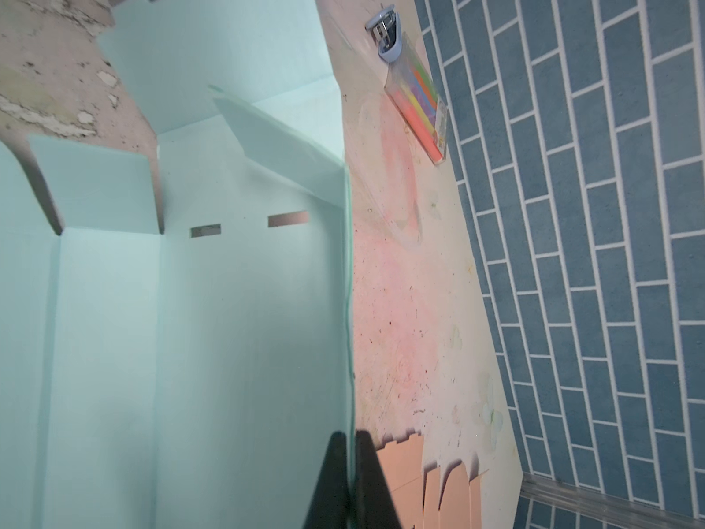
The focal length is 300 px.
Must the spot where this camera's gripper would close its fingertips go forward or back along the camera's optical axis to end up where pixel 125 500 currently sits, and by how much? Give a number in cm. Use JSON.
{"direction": "forward", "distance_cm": 3.9}

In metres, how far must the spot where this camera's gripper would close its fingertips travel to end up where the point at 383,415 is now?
0.23

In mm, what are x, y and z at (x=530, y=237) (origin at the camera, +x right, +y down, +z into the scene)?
(314, -44, 537)

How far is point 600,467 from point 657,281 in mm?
375

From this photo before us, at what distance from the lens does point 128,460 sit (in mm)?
135

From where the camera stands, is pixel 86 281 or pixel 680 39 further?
pixel 680 39

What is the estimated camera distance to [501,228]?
56.1 centimetres

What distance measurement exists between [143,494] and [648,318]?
65.8cm

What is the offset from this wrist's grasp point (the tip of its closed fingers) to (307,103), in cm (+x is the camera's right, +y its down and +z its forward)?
(-1.5, -11.4, 2.9)

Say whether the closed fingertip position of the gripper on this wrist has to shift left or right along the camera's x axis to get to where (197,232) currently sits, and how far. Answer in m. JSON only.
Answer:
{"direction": "left", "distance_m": 0.078}

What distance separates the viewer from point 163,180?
167 mm

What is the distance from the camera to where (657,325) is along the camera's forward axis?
469mm

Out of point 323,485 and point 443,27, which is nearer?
point 323,485

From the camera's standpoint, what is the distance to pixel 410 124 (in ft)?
1.39

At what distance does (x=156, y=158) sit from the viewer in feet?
0.56

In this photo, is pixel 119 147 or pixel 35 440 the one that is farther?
pixel 119 147

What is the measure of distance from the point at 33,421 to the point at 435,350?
38.3cm

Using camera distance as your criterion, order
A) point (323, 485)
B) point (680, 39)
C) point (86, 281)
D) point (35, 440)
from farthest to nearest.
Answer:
point (680, 39) > point (86, 281) > point (35, 440) > point (323, 485)

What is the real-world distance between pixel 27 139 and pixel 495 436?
2.194 ft

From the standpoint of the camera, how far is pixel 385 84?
392 mm

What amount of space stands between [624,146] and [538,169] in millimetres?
103

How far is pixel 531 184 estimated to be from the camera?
51.4cm

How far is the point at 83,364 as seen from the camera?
13.0 cm

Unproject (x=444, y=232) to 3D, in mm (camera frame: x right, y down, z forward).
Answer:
(147, -45, 480)

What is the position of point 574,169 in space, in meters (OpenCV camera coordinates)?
(0.344, -0.137, 0.475)

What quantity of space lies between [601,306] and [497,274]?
0.17 m

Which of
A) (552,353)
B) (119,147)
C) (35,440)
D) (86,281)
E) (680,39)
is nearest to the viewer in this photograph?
(35,440)
